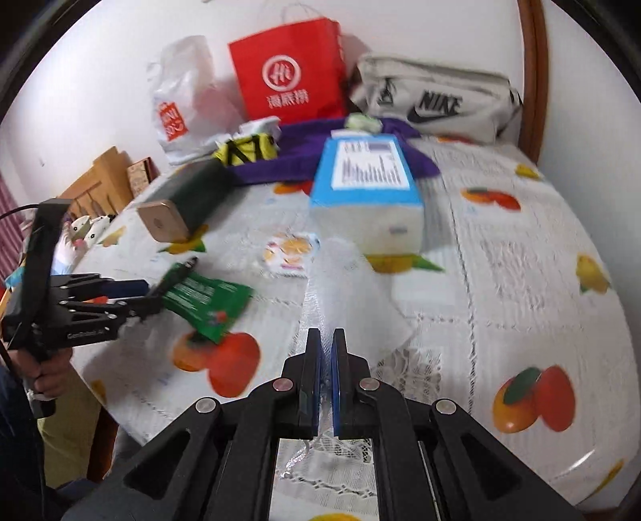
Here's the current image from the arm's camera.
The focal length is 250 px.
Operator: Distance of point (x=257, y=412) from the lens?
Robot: 2.4 inches
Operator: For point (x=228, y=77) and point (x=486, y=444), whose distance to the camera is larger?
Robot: point (x=228, y=77)
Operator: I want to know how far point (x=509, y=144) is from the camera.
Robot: 15.8 inches
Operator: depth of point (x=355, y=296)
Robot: 5.9 inches
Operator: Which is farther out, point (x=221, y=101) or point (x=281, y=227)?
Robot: point (x=221, y=101)
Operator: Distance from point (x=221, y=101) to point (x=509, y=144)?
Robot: 27.2 inches
